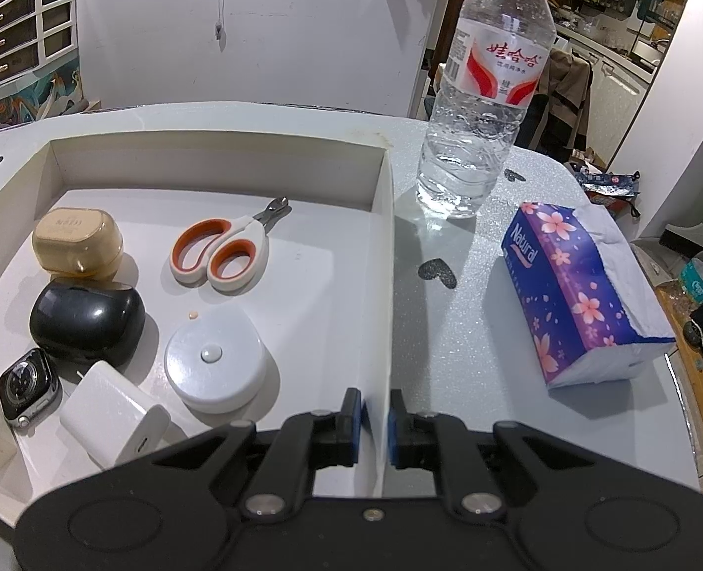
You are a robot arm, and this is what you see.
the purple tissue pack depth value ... 0.178 m
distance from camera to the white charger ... 0.129 m
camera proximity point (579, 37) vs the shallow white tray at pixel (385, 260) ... the shallow white tray at pixel (385, 260)
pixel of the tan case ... (77, 241)
